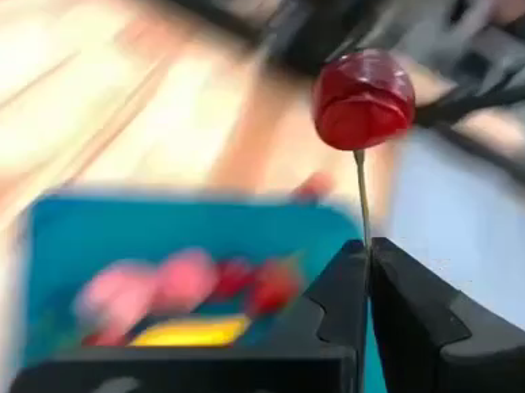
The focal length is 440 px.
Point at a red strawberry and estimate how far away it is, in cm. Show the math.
Location: (234, 270)
Opposite edges: (230, 296), (238, 258)
Size in the image = √((238 − 230)² + (296 − 258)²) = 39 px
Actual size ≈ 2.4 cm
Depth = focal length × actual size / size in the image = 440 × 2.4 / 39 = 27.1 cm
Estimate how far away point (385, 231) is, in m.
0.39
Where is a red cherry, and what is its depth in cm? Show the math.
Location: (364, 96)
Opposite edges: (313, 112), (413, 87)
Size in the image = √((413 − 313)² + (112 − 87)²) = 103 px
Actual size ≈ 2.3 cm
Depth = focal length × actual size / size in the image = 440 × 2.3 / 103 = 9.8 cm
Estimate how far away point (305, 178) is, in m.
0.40
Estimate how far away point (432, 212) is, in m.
0.44
